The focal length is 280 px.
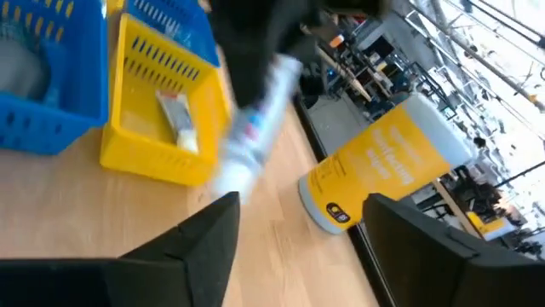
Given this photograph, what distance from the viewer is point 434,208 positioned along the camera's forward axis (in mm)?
2708

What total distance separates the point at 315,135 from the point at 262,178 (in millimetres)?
245

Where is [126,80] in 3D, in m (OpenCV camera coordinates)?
(-0.153, -0.077, 0.286)

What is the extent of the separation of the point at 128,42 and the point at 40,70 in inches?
4.11

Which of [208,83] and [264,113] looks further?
[208,83]

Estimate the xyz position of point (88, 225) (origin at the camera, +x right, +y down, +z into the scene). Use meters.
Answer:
(-0.122, 0.046, 0.181)

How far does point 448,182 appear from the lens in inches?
95.29

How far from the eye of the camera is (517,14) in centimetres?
359.1

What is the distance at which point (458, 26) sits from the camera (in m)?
4.096

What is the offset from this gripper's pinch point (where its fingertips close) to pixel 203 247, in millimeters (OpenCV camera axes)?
(-28, 4, -42)

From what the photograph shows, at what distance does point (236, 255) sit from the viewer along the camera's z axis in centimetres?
25.7

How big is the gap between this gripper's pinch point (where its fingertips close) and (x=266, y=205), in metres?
0.234

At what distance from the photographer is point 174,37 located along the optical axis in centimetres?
38.8

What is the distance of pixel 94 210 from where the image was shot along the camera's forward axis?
0.618 feet

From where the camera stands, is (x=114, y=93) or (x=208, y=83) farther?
(x=208, y=83)

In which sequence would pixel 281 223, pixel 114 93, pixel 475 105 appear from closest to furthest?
pixel 114 93, pixel 281 223, pixel 475 105

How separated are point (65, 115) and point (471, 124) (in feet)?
16.093

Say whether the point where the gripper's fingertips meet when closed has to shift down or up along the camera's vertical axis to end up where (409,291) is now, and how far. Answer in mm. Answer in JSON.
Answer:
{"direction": "down", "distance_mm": 20}

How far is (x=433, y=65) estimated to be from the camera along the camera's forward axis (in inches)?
168.78

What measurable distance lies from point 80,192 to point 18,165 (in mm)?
37

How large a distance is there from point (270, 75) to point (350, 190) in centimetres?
25.3

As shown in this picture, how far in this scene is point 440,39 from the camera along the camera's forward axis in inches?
165.84

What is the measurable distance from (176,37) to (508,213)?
2.628 meters

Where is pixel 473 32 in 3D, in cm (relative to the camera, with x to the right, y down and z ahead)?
(293.0, -178.5, 400.1)

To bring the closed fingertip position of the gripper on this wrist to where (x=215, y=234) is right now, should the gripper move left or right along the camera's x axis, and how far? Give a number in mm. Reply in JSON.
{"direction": "left", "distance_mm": 27}

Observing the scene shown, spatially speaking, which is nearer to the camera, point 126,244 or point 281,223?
point 126,244

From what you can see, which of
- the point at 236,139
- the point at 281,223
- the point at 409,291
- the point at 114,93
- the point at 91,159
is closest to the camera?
the point at 409,291
